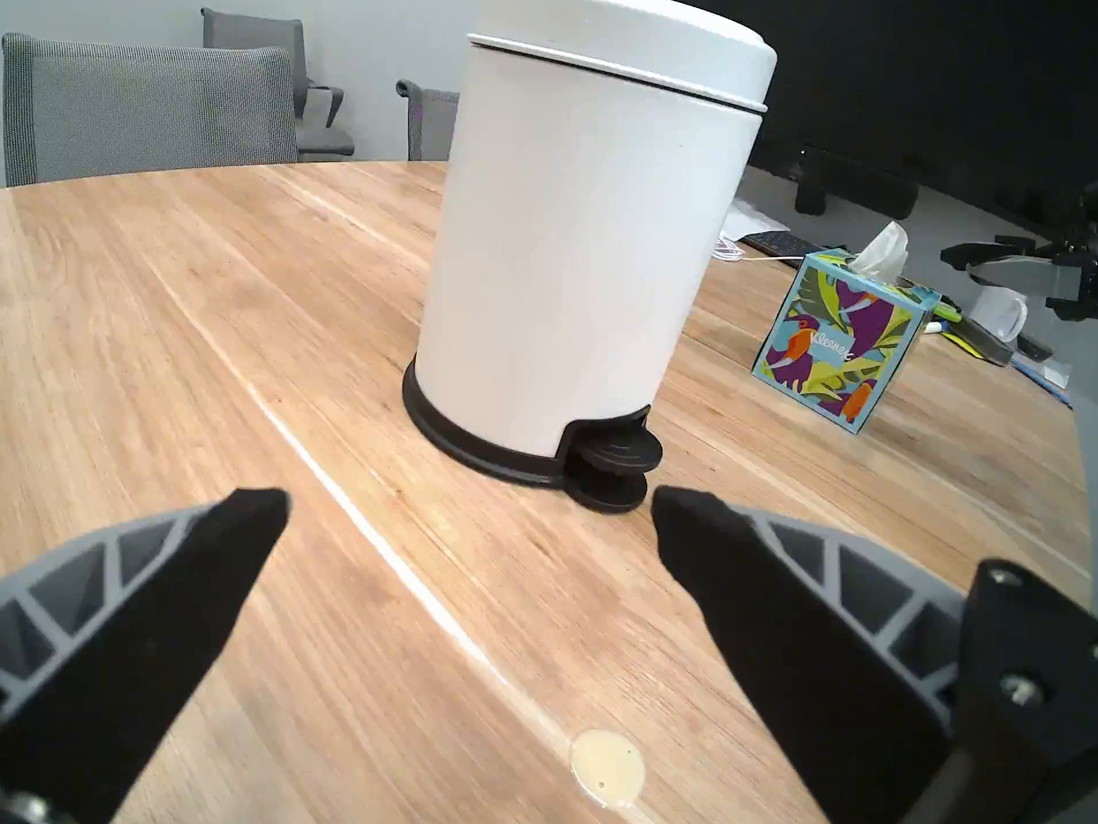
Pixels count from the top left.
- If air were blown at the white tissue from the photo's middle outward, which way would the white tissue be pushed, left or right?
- right
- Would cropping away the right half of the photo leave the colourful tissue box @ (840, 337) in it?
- no
